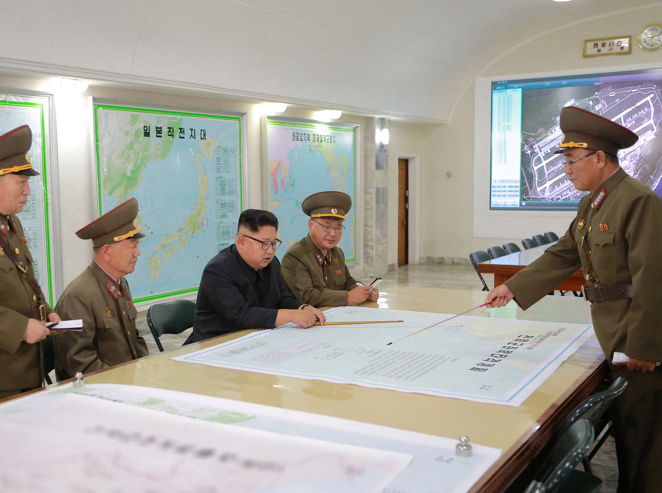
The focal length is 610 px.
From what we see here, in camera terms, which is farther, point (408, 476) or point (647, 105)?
point (647, 105)

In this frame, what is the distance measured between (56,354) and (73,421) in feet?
3.38

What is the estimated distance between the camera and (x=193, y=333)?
319 cm

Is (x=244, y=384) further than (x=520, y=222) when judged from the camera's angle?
No

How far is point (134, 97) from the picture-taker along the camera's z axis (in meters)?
6.36

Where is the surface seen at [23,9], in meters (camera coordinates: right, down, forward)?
(-2.49, -1.91, 4.89)

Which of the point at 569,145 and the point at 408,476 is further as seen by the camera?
the point at 569,145

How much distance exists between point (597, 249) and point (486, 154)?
31.5 ft

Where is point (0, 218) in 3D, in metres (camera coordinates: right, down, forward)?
(-1.43, -0.12, 2.62)

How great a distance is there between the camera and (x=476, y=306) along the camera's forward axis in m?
3.45

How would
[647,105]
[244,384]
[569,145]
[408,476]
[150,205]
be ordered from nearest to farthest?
[408,476] < [244,384] < [569,145] < [150,205] < [647,105]

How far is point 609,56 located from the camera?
1056 cm

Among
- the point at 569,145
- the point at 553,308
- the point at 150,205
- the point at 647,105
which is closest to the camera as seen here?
the point at 569,145

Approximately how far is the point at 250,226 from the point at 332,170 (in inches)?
262

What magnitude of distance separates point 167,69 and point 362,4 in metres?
2.89

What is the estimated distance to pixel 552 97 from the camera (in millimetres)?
11031

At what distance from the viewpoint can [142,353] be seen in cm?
291

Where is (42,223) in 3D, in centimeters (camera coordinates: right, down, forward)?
(-262, -21, 550)

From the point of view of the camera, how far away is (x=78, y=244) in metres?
5.89

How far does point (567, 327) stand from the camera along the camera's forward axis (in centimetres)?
290

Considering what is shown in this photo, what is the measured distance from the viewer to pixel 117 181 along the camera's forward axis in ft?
20.1

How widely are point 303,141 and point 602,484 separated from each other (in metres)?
7.35

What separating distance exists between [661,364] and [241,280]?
1895mm
